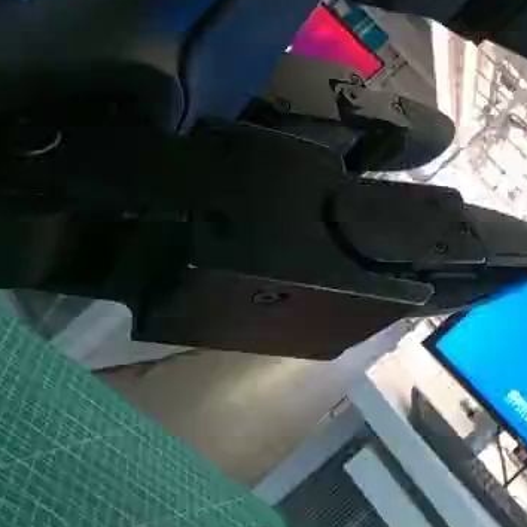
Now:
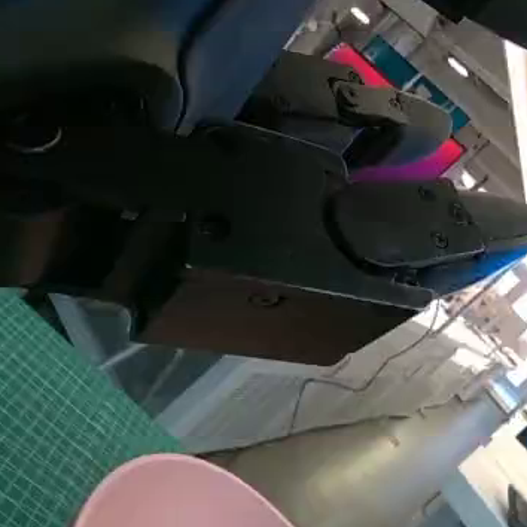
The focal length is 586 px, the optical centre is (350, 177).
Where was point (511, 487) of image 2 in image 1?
[414, 389]
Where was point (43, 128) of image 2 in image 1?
on the gripper
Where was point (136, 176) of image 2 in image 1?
on the gripper
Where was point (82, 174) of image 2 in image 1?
on the gripper
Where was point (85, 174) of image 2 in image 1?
on the gripper
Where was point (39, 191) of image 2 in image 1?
on the gripper
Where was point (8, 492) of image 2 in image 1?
out of view
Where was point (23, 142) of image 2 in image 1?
on the gripper
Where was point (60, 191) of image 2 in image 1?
on the gripper
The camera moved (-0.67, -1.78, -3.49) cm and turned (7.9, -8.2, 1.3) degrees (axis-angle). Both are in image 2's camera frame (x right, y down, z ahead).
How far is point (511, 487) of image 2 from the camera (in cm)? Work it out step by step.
Match in image 1: (414, 389)
Lens distortion: small
Without the rotation = (414, 389) rotated by (-7.9, 8.2, -1.3) degrees = (514, 491)
Disparity in y = 491 - 487 = 4 px, too small to triangulate
Estimated depth ≈ 105.6 cm
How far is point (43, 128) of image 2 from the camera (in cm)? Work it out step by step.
Match in image 1: it moves with the camera, so can't triangulate
Estimated depth ≈ 6.0 cm
